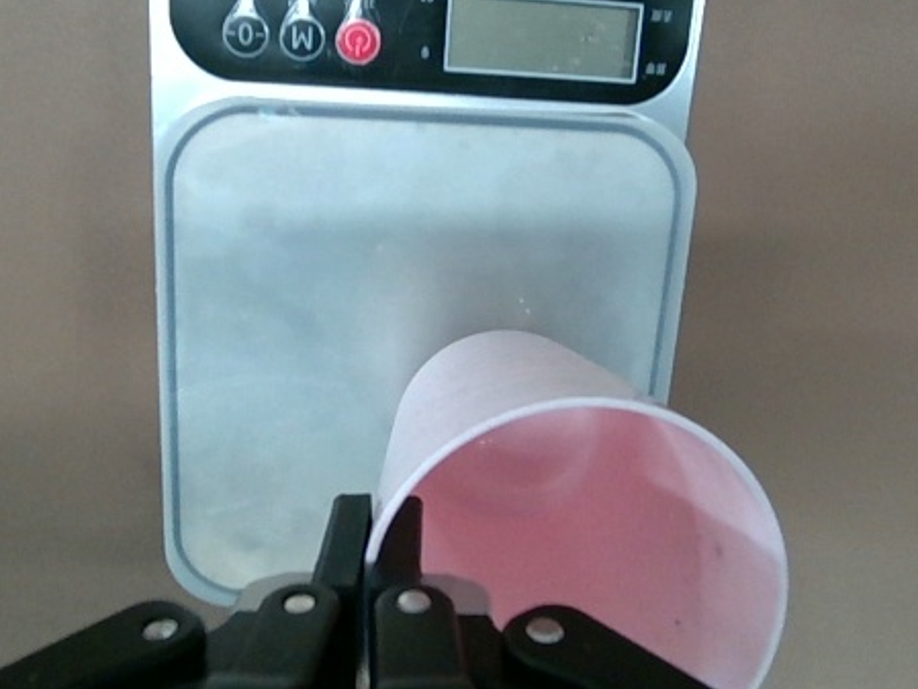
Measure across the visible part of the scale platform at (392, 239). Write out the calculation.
Real size ≈ 14.2 cm
Edge pixels: (158, 239), (687, 239)
Size in pixels = 687 - 158 = 529 px
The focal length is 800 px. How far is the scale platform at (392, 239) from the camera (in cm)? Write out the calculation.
Depth = focal length * real size / size in pixels = 800 * 14.2 / 529 = 21.5 cm
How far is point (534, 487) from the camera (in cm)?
23.3
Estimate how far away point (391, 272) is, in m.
0.212
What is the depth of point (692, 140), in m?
0.246
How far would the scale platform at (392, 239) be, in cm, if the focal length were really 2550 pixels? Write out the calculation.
Depth = focal length * real size / size in pixels = 2550 * 14.2 / 529 = 68.4 cm
